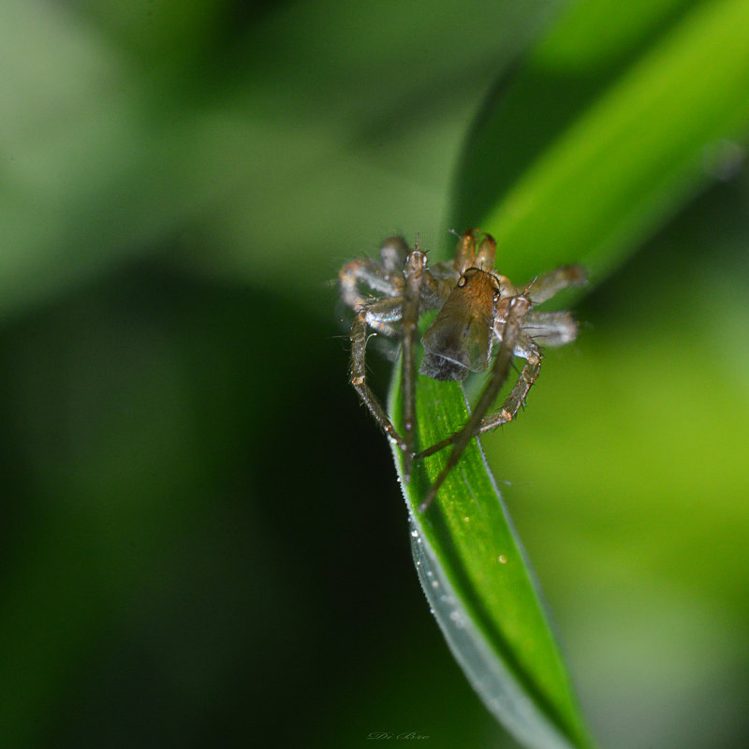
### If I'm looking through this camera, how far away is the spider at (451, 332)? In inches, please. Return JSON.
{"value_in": 2.0}

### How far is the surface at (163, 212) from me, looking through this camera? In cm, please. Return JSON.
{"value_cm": 6.1}

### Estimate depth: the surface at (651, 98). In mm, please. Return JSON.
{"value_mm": 49}

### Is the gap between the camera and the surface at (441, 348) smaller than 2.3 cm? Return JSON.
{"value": false}

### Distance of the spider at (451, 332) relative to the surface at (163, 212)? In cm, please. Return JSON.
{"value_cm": 1.9}

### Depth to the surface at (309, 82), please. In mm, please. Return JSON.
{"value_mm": 64}

